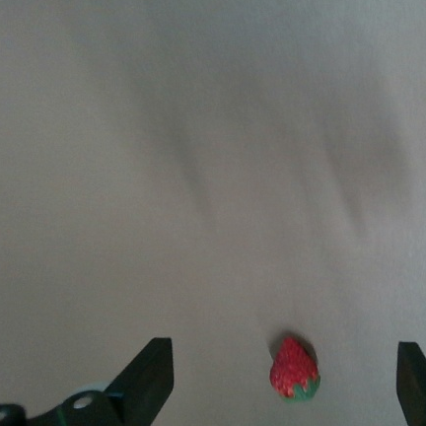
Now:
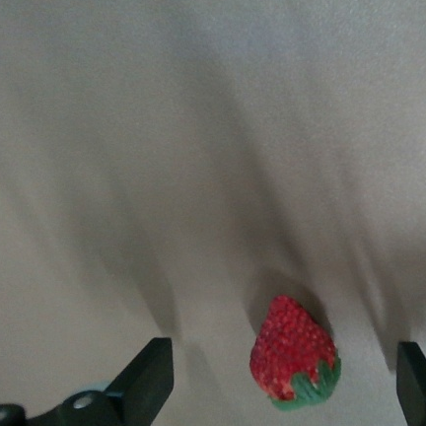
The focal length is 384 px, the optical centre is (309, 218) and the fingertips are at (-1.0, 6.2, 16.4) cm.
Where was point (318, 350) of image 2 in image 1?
[307, 371]
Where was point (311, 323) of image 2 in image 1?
[304, 355]
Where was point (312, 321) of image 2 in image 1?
[305, 354]
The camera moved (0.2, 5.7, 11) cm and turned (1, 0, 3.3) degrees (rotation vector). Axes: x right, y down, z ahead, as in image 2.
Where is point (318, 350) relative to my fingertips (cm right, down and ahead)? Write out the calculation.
Same point in image 1: (307, 371)
Lens distortion: small
With the camera's turn undone = (307, 371) rotated by (-1, 0, -3.3) degrees = (316, 379)
Shift in y = 379 - 350 = 29 px
Pixels from centre = 379 - 218 = 161 px
Depth = (focal length * move down - pixels from centre * move ahead) / shift = (384 * 5.7 - 161 * 11) / 29 = (2188.8 - 1771) / 29 = 417.8 / 29 = 14.4 cm
Right of the camera = (x - centre x) * depth / focal length = (318 - 309) * 14.4 / 384 = 0.3 cm
Down from the camera = (y - centre y) * depth / focal length = (350 - 218) * 14.4 / 384 = 5.0 cm
From the fingertips = (right, down, depth) - fingertips = (0.3, 5.0, 14.4) - (-1.0, 6.2, 16.4) = (1.3, -1.2, -2.0) cm
Would the fingertips close on that exact spot? maybe
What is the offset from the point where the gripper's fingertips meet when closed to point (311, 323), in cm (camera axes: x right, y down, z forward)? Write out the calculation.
Same point in image 1: (304, 355)
Lens distortion: small
With the camera's turn undone = (304, 355) rotated by (-1, 0, -3.3) degrees = (312, 363)
Shift in y = 363 - 323 = 40 px
Pixels from centre = 363 - 218 = 145 px
Depth = (focal length * move down - pixels from centre * move ahead) / shift = (384 * 5.7 - 145 * 11) / 40 = (2188.8 - 1595) / 40 = 593.8 / 40 = 14.8 cm
Right of the camera = (x - centre x) * depth / focal length = (311 - 309) * 14.8 / 384 = 0.1 cm
Down from the camera = (y - centre y) * depth / focal length = (323 - 218) * 14.8 / 384 = 4.0 cm
From the fingertips = (right, down, depth) - fingertips = (0.1, 4.0, 14.8) - (-1.0, 6.2, 16.4) = (1.1, -2.2, -1.6) cm
Would the fingertips close on that exact spot? no
